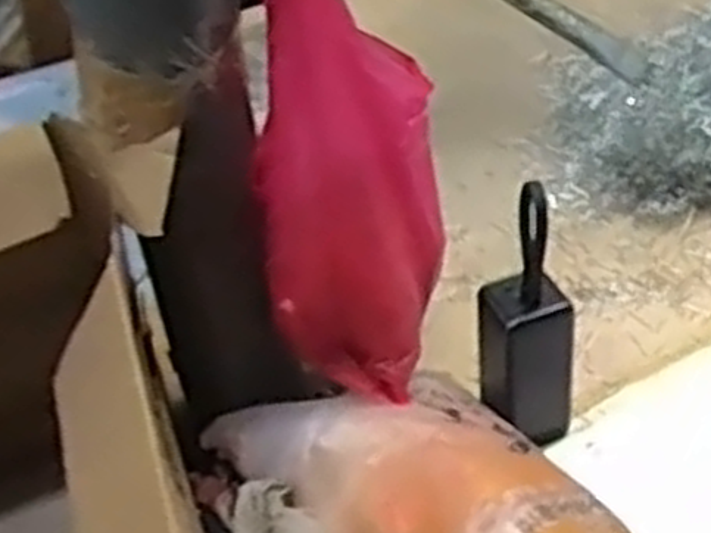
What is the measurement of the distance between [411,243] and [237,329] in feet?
0.52

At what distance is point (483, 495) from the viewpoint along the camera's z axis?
666 millimetres

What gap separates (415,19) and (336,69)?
848 mm

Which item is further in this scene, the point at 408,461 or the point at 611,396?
the point at 611,396

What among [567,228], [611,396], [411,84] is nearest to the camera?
[411,84]

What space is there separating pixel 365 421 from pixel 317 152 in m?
0.17

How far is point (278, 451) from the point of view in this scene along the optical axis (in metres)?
0.76

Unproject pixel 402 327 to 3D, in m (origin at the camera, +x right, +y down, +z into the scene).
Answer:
(0.030, 0.038, 0.735)

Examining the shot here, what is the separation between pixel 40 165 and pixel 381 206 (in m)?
0.21

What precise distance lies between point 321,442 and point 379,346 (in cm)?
7.3

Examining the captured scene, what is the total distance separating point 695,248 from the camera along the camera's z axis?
39.40 inches

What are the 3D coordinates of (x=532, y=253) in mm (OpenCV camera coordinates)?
(115, -8, 761)

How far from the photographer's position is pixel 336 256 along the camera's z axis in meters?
0.70

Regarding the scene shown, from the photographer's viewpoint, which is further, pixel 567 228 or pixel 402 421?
pixel 567 228

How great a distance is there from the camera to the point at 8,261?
0.72m

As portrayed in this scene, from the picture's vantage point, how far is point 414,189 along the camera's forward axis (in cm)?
72.8

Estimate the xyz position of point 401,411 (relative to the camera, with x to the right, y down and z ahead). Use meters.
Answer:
(0.029, 0.090, 0.733)

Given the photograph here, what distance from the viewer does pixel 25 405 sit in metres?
0.82

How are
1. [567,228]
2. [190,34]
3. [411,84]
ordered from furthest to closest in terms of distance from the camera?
[567,228] > [411,84] > [190,34]

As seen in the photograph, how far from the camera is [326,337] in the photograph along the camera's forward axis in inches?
28.35

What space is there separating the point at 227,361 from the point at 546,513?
275 mm

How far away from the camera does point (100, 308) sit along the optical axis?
64.7 centimetres

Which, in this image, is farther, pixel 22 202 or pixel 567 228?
pixel 567 228
